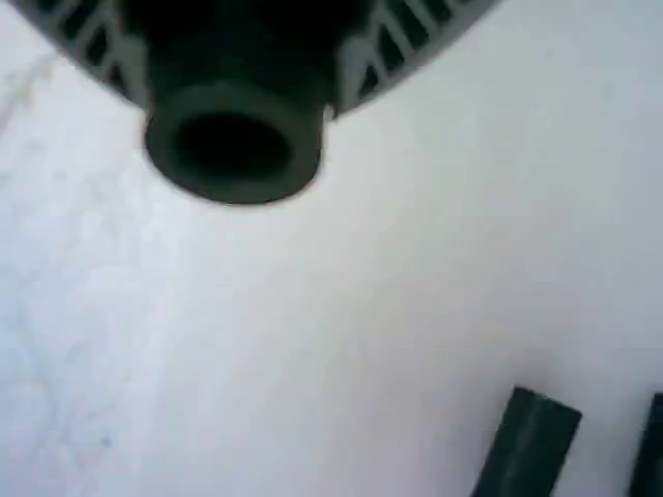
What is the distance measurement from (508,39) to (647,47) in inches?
2.90

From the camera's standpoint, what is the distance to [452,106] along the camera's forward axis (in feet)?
0.863

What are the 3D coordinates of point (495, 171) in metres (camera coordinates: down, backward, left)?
(-0.043, -0.260, -0.085)

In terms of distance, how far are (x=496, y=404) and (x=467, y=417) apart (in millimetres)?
17

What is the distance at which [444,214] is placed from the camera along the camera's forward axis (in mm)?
262

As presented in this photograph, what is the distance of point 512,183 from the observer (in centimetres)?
25.8

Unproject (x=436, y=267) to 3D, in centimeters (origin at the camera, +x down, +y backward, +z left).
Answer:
(1.0, -26.1, -5.2)

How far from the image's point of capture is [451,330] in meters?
0.259

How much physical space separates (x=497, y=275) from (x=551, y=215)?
0.143ft

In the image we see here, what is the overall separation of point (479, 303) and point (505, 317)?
15 millimetres

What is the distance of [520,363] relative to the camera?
0.253 m

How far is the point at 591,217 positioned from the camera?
0.252m

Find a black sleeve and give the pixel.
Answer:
(233,145)

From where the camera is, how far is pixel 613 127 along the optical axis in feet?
0.829

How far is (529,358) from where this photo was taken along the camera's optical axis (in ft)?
0.830
